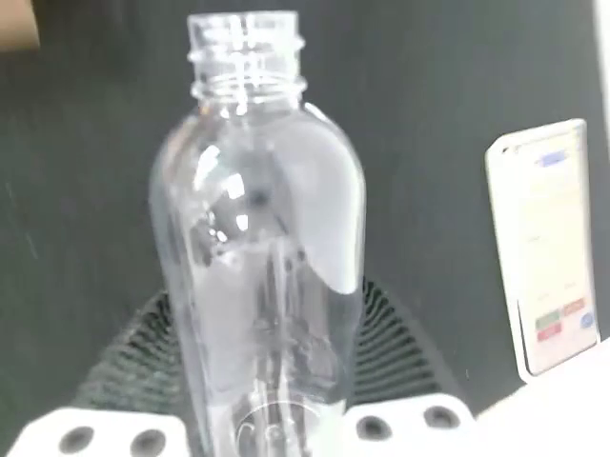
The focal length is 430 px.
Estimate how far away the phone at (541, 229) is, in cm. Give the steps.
Physical size ≈ 16.5 cm
Edges: (535, 128), (550, 368)
Size in pixels = √((550 - 535)² + (368 - 128)²) = 240 px
Depth = focal length × physical size / size in pixels = 430 × 16.5 / 240 = 29.6 cm
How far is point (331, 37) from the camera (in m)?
0.24
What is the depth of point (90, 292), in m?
0.19
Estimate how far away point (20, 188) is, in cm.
18.0
